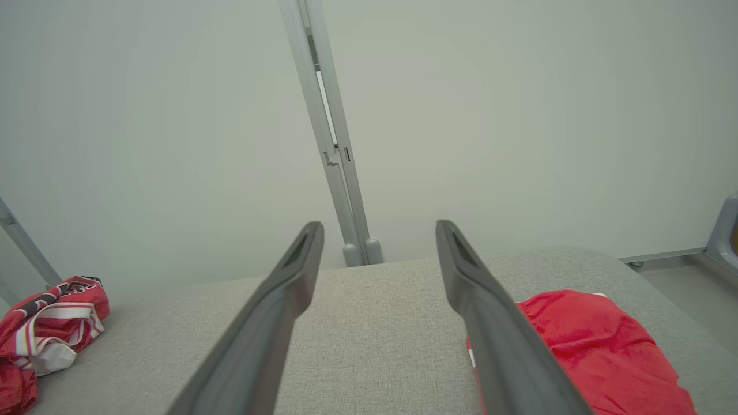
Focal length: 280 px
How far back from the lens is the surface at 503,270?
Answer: 372 mm
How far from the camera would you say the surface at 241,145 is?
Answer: 586 mm
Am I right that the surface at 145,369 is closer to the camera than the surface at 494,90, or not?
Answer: yes
